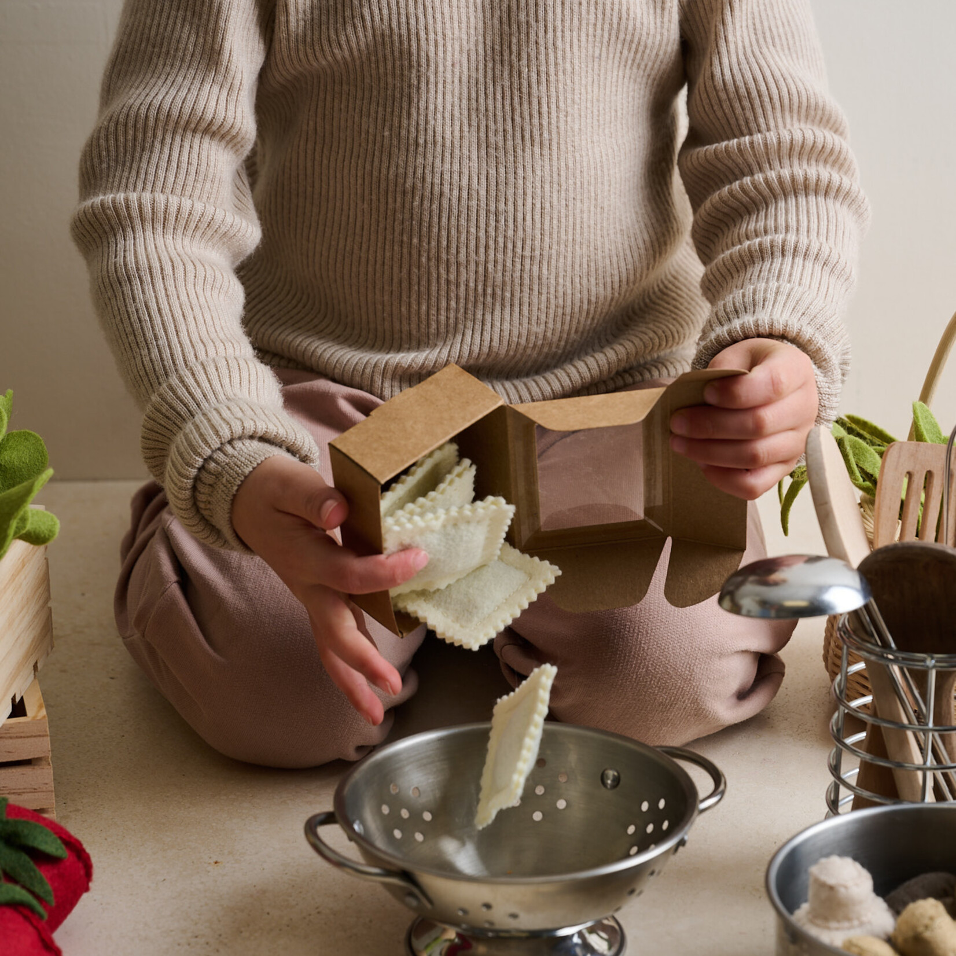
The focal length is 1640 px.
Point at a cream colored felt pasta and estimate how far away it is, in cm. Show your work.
Pixel: (482, 598)
Opposite edges: (419, 618), (556, 567)
Size in pixels = sqrt((556 - 419)^2 + (618 - 567)^2) = 146 px
Physical size ≈ 7.0 cm
Distance = focal length * physical size / size in pixels = 1640 * 7.0 / 146 = 78.6 cm
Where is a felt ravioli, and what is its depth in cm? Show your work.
Pixel: (513, 744)
Opposite edges: (483, 828), (544, 664)
Size in pixels = sqrt((544 - 483)^2 + (828 - 664)^2) = 175 px
Physical size ≈ 8.0 cm
Distance = focal length * physical size / size in pixels = 1640 * 8.0 / 175 = 75.0 cm
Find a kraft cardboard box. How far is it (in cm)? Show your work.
Pixel: (565, 497)
Opposite edges: (333, 442), (746, 523)
Size in pixels = sqrt((746 - 333)^2 + (523 - 442)^2) = 421 px
Physical size ≈ 20.5 cm
Distance = focal length * physical size / size in pixels = 1640 * 20.5 / 421 = 79.9 cm
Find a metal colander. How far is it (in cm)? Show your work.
Pixel: (530, 843)
Opposite edges: (309, 837), (722, 794)
Size in pixels = sqrt((722 - 309)^2 + (837 - 794)^2) = 415 px
Physical size ≈ 19.2 cm
Distance = focal length * physical size / size in pixels = 1640 * 19.2 / 415 = 75.9 cm
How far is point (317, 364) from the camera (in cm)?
101.6
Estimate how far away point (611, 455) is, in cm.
79.8
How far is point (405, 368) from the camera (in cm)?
99.1
